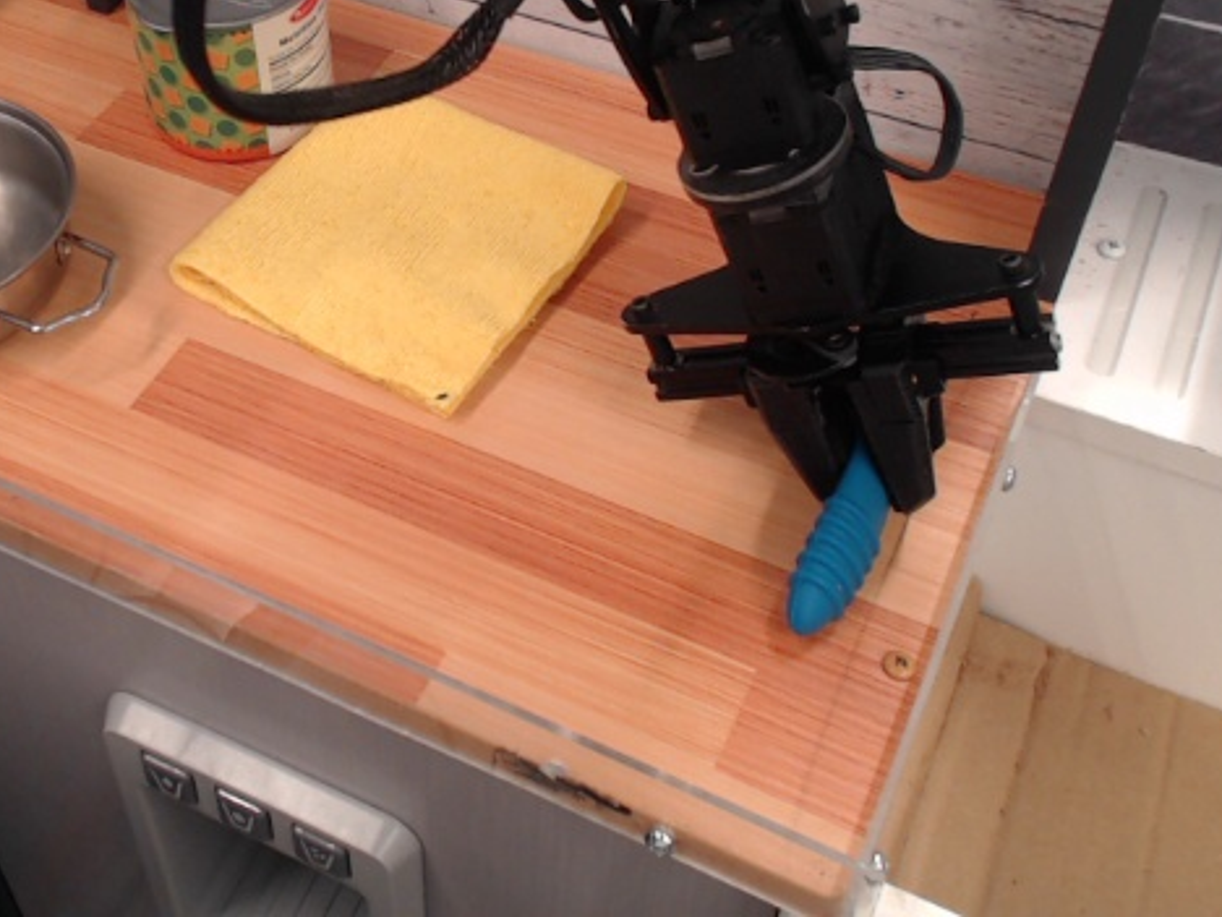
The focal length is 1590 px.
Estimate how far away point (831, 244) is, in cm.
36.7
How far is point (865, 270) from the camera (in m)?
0.38
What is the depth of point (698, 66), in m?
0.35
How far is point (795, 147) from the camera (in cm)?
35.5
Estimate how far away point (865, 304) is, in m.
0.38
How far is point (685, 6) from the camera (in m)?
0.36
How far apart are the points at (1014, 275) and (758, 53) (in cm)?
8.3
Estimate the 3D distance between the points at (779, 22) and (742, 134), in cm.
2.8
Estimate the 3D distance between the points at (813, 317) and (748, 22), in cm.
7.8
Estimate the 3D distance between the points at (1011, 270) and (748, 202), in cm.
6.6
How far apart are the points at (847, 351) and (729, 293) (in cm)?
3.2
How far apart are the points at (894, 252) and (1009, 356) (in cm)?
3.7
